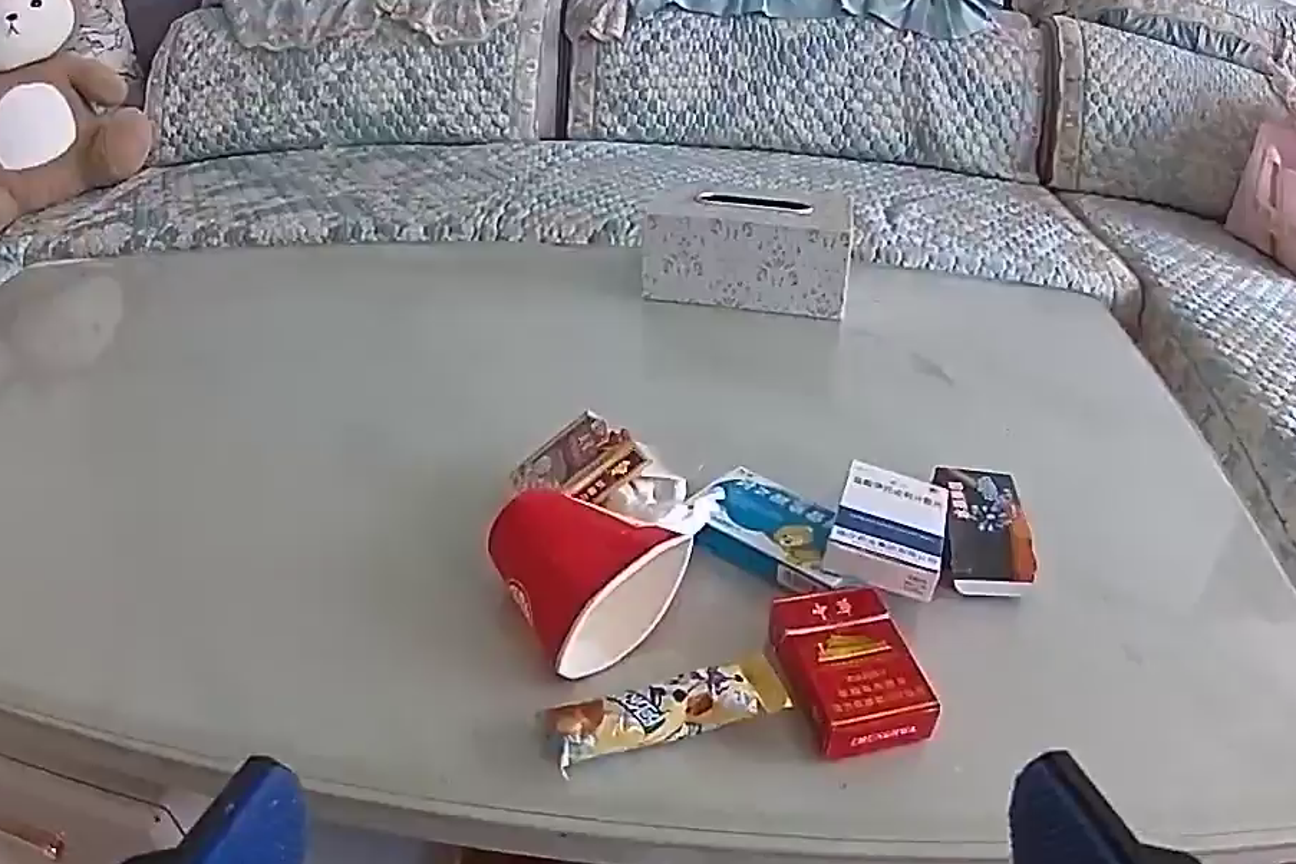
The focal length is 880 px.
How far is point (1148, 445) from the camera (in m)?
0.62
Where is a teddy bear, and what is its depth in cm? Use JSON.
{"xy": [19, 76], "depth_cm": 130.9}
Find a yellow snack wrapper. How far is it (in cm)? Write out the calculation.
Location: (665, 714)
Opposite edges: (554, 743), (781, 679)
Apparent size = √((781 − 554)² + (743 − 679)²) = 236 px
Actual size ≈ 10.9 cm
Distance from the camera = focal length × actual size / apparent size = 880 × 10.9 / 236 = 40.6 cm
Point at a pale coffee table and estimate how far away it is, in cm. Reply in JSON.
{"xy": [162, 551], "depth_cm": 49.7}
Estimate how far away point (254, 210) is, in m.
1.26
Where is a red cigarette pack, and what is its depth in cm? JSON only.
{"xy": [850, 675], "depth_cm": 40.1}
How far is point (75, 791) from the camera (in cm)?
53.0
